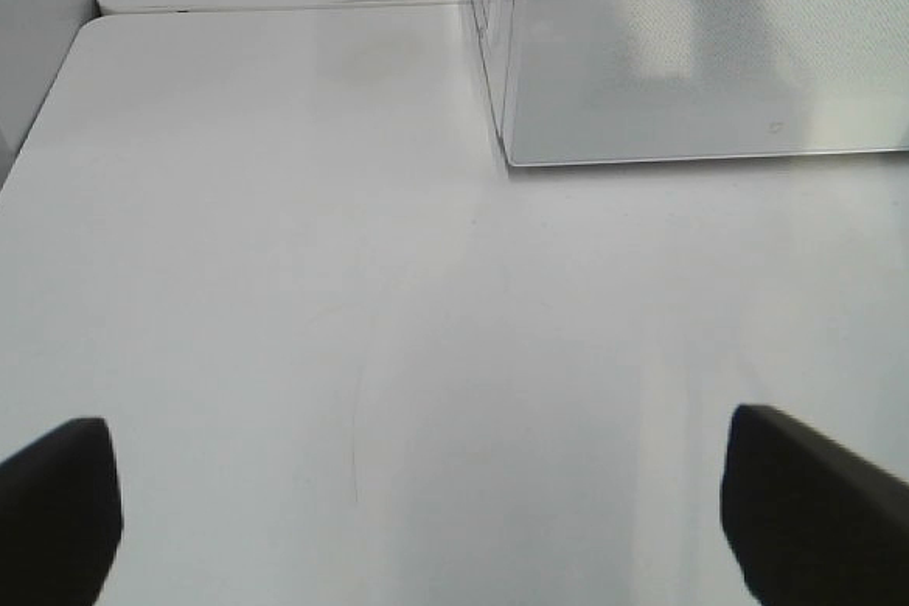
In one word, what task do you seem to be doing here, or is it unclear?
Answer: Unclear
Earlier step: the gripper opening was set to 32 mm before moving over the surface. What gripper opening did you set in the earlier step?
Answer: 32 mm
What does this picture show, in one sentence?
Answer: A mostly bare, pale surface with a grey, perforated, box-like object at the top right and two dark gripper fingers at the bottom corners.
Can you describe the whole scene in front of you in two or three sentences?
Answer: You are looking at a smooth, whitish surface with a few faint marks and soft reflections. A grey object with a finely perforated panel stands at the top right. Your two dark gripper fingers show at the lower left and lower right, with nothing between them.
Robot, how far forward along the gripper's axis is the spot located at (x=696, y=41) from your fingertips? Use cm. Round it. Say it as you would aloud.
Answer: Thirty-seven centimetres.
I need to point straight at the spot located at (x=696, y=41). How much left/right, how much up/down? Use cm. Round it. Say it as you would aloud.
Answer: Right by seventeen centimetres; up by three centimetres.
